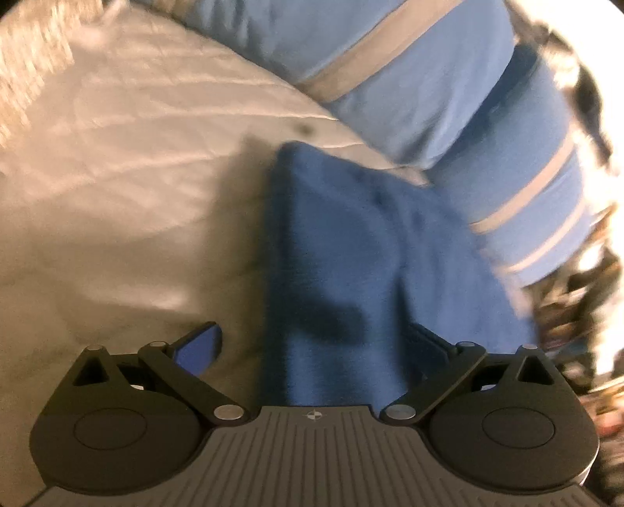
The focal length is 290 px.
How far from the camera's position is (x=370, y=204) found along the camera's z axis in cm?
19.0

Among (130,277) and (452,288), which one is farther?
(452,288)

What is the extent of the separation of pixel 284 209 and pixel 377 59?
0.21 m

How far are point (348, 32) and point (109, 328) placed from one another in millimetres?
294

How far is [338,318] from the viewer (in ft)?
0.44

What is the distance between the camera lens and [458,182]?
39.6 cm

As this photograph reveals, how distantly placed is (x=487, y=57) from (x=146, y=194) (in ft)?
1.31

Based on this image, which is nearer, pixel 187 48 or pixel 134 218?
pixel 134 218

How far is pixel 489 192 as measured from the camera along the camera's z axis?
0.40 metres

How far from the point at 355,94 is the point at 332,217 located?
0.19m

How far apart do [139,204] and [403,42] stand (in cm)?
27.9

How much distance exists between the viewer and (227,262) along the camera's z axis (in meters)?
0.16

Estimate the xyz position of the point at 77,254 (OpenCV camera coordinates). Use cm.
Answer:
(-11.2, -0.3, 10.4)

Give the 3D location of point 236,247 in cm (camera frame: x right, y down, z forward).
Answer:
(-4.6, -0.9, 17.0)

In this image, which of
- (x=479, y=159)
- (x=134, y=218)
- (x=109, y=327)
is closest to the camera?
(x=109, y=327)

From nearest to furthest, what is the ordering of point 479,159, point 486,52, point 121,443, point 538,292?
point 121,443
point 486,52
point 479,159
point 538,292

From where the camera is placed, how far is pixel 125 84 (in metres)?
0.14

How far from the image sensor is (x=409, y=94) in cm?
27.2

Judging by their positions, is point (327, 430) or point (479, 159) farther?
point (479, 159)

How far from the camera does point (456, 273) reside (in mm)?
237

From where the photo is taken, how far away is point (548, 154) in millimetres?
350

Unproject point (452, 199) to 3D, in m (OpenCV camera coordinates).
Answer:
(0.221, -0.099, 0.421)

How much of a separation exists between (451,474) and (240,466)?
4.2cm
